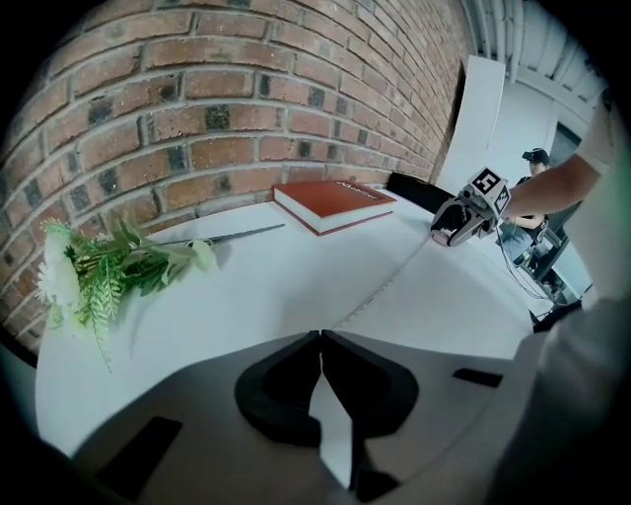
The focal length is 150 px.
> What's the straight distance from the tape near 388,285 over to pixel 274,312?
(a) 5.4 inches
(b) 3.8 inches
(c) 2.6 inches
a
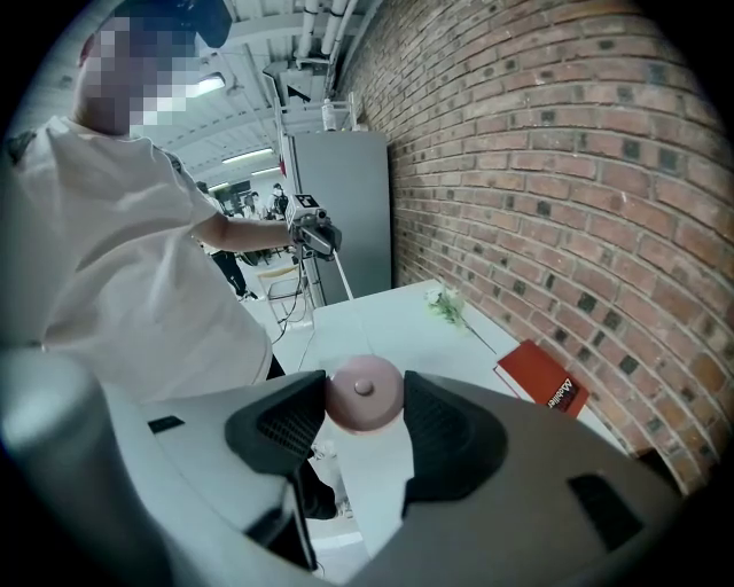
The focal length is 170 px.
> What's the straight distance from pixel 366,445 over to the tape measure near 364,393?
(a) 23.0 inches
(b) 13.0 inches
b
